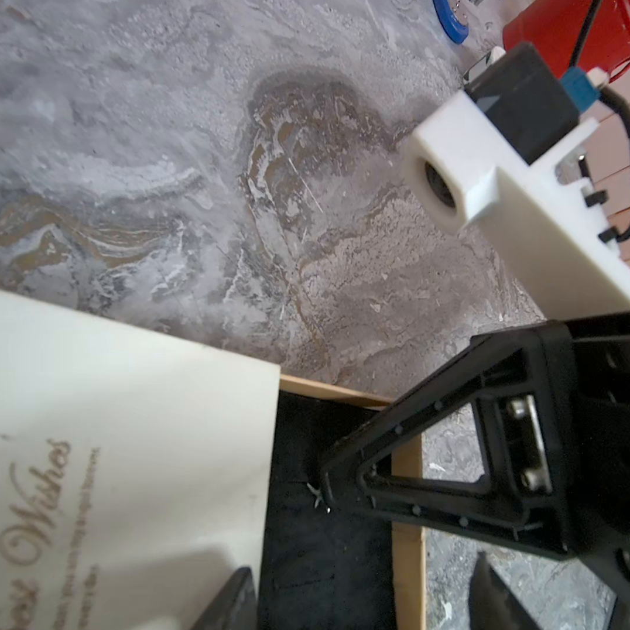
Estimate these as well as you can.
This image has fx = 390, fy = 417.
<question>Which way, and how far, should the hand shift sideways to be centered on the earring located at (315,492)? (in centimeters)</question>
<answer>Left 1.6 cm</answer>
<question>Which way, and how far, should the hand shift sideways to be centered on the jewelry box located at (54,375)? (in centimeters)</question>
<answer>Left 6.3 cm</answer>
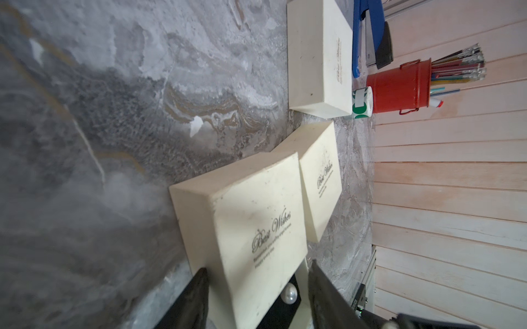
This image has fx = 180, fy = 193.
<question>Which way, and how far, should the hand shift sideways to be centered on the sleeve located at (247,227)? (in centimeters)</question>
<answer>Left 0.5 cm</answer>
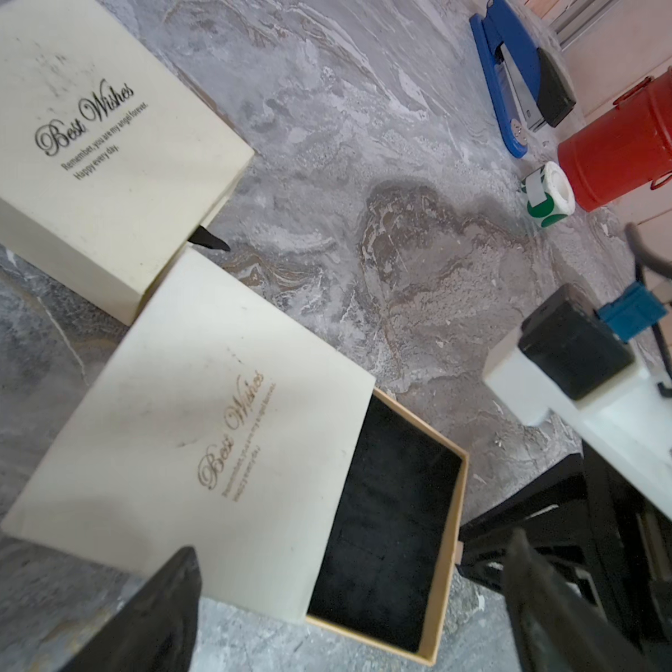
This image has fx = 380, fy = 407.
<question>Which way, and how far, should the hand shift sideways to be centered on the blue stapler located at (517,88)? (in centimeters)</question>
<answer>Right 16.4 cm</answer>
